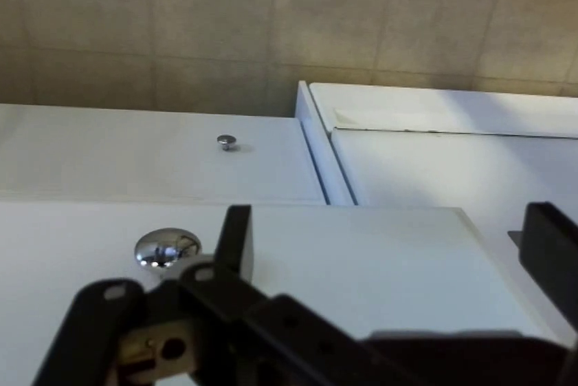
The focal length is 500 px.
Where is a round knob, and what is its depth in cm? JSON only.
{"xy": [171, 243], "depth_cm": 23.7}
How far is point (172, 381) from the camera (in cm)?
19.6
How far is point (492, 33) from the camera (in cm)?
105.2
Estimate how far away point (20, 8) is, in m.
0.89
